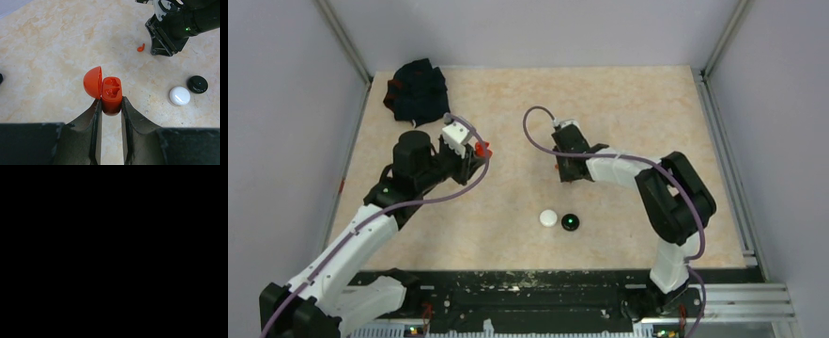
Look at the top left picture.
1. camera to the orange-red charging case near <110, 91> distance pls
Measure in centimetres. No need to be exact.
13 cm.
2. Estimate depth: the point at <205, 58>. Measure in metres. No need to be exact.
0.38 m.
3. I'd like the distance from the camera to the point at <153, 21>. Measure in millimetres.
274 mm.
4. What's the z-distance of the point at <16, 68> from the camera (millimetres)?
390 mm.
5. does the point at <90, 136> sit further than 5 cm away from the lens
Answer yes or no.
Yes.
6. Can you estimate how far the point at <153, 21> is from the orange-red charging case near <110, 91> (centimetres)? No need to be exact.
21 cm.
